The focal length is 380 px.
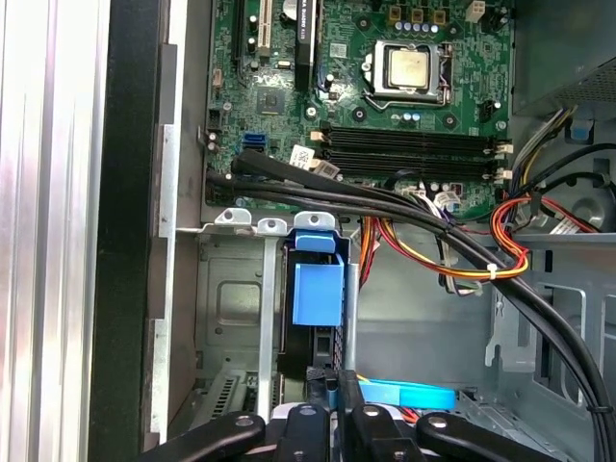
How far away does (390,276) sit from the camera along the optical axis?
324mm

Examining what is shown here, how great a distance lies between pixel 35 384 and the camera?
31.0 cm

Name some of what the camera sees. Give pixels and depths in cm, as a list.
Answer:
- disk [317,294]: 16.1 cm

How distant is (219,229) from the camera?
175 millimetres

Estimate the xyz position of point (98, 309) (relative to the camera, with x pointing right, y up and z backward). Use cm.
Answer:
(-7.8, -2.7, -14.0)

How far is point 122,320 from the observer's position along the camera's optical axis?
0.141 metres

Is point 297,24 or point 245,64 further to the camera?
point 245,64

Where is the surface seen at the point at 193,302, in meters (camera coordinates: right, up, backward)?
(-0.090, -0.052, -0.297)

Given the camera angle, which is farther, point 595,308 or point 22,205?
point 22,205

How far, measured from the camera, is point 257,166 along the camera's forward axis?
0.243 meters

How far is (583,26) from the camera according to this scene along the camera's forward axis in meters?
0.249

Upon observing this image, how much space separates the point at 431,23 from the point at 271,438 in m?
0.328

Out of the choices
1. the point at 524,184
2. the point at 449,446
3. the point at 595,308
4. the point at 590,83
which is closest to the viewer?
the point at 449,446

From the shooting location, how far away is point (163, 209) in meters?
0.148

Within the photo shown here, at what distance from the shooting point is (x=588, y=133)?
0.328 m

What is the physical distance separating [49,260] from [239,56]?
8.94 inches

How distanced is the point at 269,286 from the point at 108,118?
0.090 m

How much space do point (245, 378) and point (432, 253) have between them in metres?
0.185
